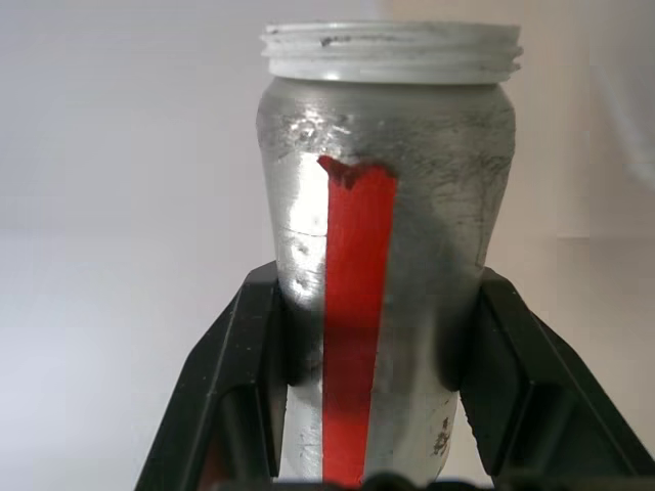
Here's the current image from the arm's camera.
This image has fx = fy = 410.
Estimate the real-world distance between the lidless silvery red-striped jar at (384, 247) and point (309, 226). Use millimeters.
12

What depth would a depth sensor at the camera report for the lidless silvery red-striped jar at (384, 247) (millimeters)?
60

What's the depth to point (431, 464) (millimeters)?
94

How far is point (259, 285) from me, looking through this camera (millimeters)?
78

